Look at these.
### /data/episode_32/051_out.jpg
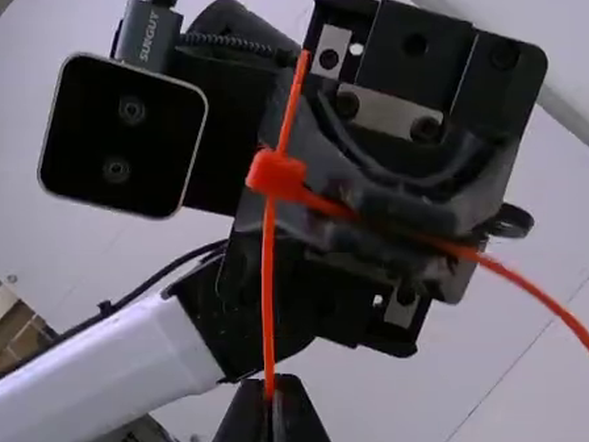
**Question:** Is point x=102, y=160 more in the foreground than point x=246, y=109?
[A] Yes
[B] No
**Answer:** [A] Yes

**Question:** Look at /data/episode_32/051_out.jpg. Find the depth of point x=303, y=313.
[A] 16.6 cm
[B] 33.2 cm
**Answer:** [A] 16.6 cm

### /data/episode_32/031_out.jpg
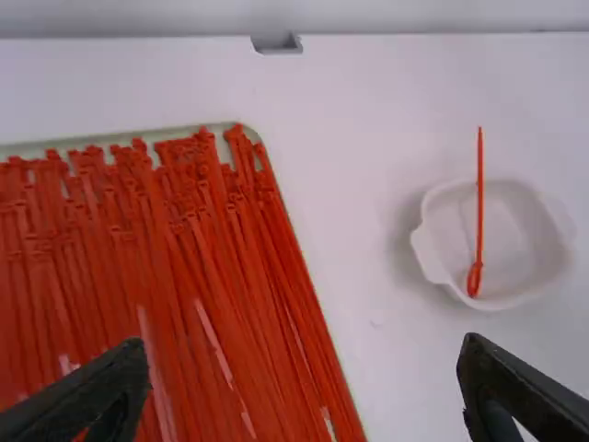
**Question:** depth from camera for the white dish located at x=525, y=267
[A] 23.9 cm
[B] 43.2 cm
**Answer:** [B] 43.2 cm

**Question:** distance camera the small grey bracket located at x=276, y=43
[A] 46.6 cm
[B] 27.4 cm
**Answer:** [A] 46.6 cm

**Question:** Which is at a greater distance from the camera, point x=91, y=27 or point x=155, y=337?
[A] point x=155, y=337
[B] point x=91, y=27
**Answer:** [B] point x=91, y=27

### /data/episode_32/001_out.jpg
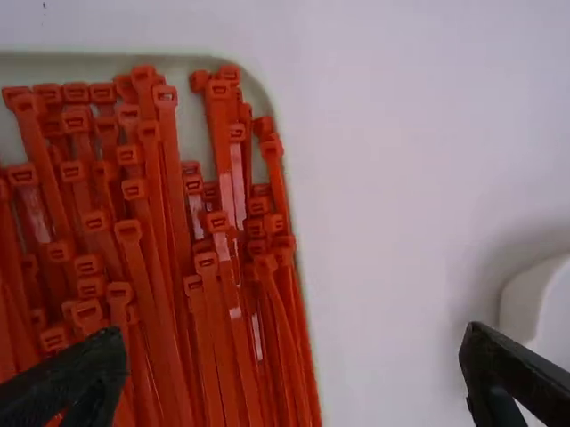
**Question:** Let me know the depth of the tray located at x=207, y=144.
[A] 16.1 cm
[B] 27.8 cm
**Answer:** [A] 16.1 cm

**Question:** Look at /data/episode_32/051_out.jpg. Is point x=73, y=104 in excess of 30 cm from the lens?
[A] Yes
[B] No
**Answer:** [B] No

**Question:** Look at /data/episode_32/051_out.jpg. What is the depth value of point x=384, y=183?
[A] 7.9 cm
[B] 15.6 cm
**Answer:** [A] 7.9 cm

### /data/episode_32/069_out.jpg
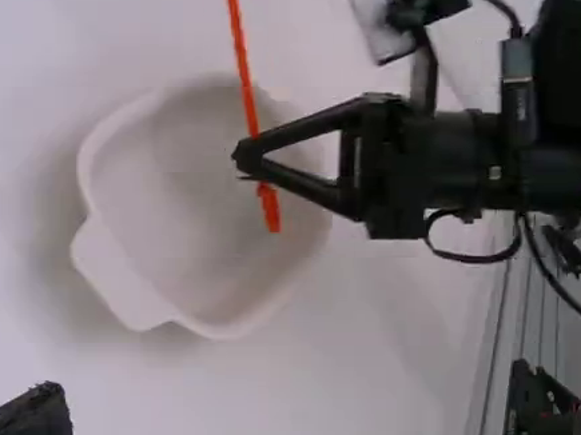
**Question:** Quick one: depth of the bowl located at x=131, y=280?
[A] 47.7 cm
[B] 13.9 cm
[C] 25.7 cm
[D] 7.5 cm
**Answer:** [C] 25.7 cm

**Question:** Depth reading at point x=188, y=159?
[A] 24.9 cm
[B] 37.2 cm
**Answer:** [B] 37.2 cm

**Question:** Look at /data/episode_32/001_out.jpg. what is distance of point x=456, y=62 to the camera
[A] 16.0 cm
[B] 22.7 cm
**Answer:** [B] 22.7 cm

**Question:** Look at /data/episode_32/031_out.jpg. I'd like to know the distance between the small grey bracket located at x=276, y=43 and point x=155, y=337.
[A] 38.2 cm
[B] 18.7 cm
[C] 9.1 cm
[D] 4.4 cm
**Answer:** [A] 38.2 cm

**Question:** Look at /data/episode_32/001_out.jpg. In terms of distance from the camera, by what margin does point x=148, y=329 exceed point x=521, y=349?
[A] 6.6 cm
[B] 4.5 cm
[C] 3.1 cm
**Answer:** [A] 6.6 cm

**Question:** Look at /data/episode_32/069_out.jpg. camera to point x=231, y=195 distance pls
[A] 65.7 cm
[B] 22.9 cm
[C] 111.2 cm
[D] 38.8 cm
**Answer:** [D] 38.8 cm

